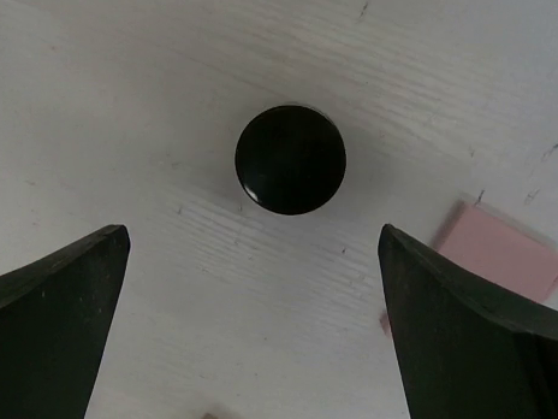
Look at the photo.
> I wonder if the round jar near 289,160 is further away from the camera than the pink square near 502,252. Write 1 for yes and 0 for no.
0
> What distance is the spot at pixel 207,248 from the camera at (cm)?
23.5
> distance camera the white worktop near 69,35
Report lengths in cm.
21.4
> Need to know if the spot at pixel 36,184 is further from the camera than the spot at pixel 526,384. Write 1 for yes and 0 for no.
1
